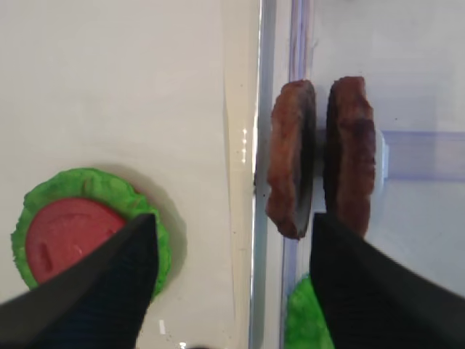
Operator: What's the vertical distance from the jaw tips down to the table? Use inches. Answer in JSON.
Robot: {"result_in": 5.5}
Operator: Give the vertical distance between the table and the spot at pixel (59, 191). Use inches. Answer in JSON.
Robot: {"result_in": 0.8}
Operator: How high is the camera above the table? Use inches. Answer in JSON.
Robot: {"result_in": 10.2}
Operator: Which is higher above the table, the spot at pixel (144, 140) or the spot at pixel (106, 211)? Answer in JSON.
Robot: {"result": "spot at pixel (106, 211)"}
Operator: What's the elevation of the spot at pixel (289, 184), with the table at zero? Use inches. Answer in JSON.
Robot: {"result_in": 3.5}
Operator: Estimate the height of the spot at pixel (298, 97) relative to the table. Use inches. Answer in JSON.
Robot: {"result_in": 2.9}
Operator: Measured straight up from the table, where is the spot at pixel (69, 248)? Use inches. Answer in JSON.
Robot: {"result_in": 1.2}
